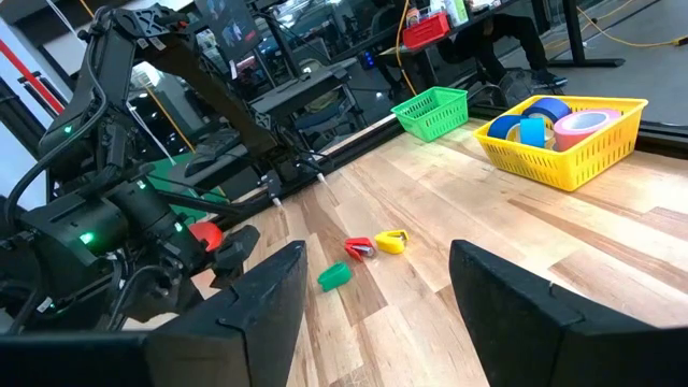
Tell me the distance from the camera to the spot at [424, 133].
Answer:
It's roughly 25.7 inches from the lens.
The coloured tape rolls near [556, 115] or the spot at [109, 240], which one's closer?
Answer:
The spot at [109, 240] is nearer.
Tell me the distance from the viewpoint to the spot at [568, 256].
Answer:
11.9 inches, roughly.
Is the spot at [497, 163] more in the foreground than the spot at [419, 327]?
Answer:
No
